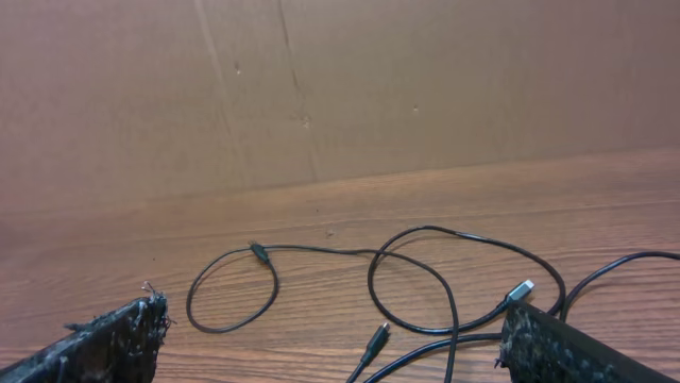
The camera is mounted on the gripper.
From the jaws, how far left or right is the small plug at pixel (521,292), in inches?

6.4 right

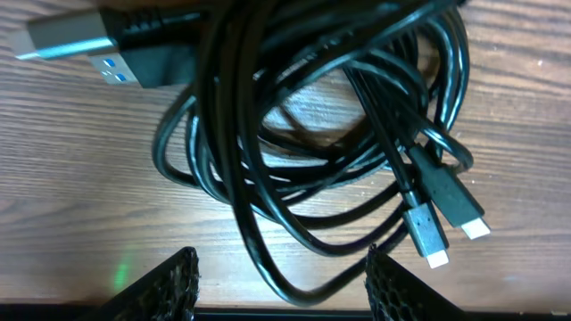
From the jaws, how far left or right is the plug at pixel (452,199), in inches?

2.4 right

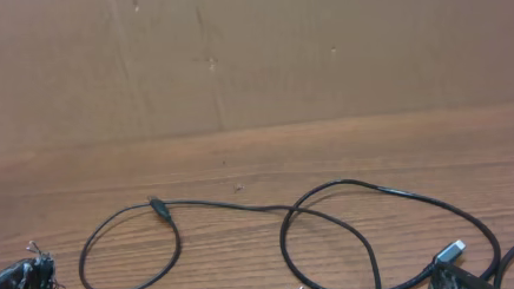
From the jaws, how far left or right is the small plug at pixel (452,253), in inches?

6.6 right

